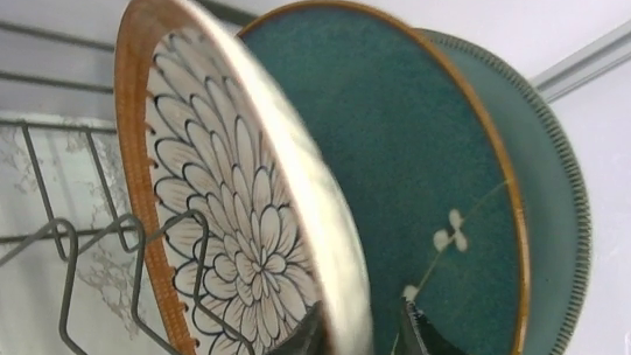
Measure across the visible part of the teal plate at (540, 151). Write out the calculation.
Actual span ≈ 13.6 cm
Edge pixels: (488, 53), (565, 346)
Span in pixels = sqrt((565 - 488)^2 + (346 - 53)^2) = 303 px
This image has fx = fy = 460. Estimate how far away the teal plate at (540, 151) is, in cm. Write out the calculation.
Depth = focal length * actual span / span in pixels = 460 * 13.6 / 303 = 20.6 cm
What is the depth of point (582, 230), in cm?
19.4
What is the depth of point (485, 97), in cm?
21.0
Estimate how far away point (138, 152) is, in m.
0.231
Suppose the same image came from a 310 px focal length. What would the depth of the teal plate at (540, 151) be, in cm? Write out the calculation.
Depth = focal length * actual span / span in pixels = 310 * 13.6 / 303 = 13.9 cm
